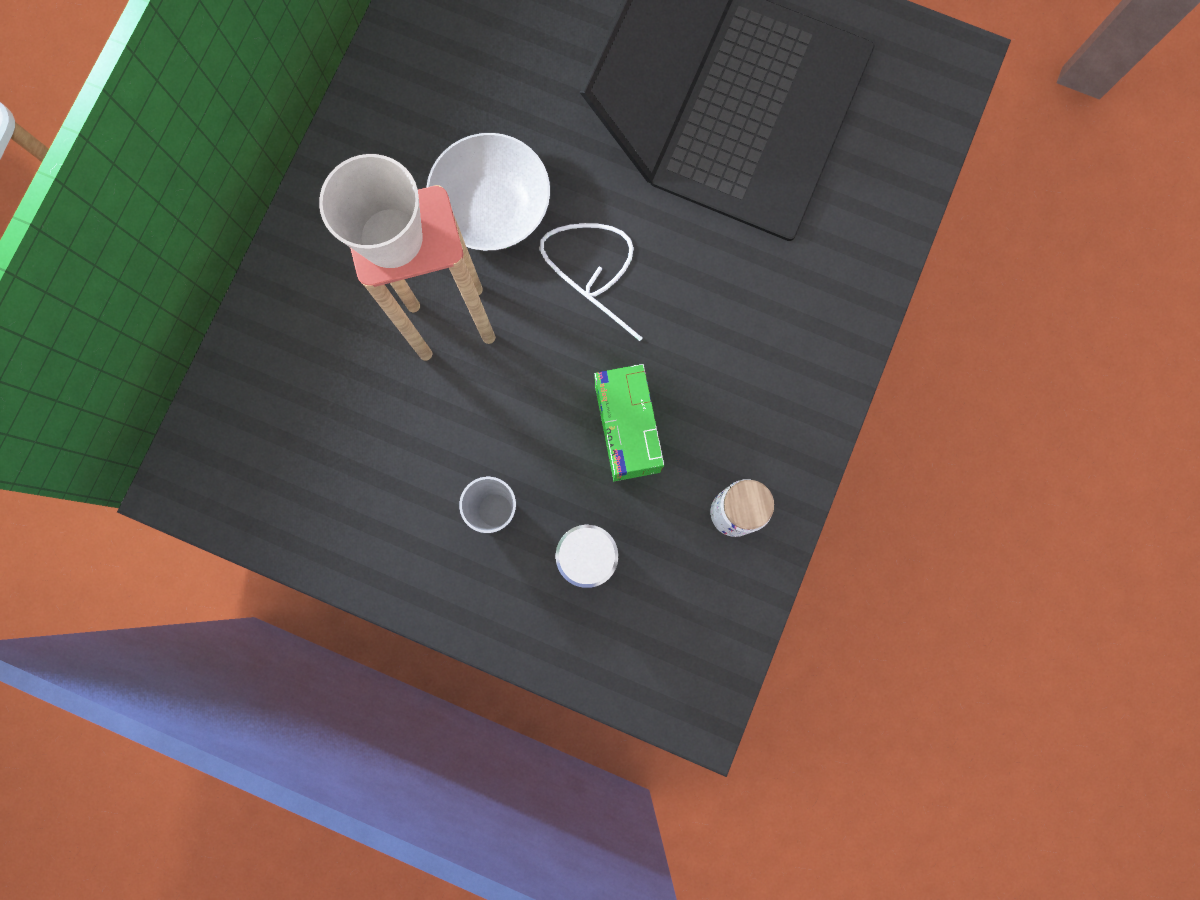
Prompt: What's the camera's distance to the jar seen at (742, 508)?
Response: 1.09 meters

Prompt: Would you say the spot at (736, 499) or the spot at (454, 208) is farther from the camera?
Response: the spot at (454, 208)

Prompt: So how far away from us is the spot at (650, 121) in this picture?
Response: 1.23 meters

Prompt: At what distance from the camera does the cup seen at (487, 504) appear?
Response: 1.21 meters

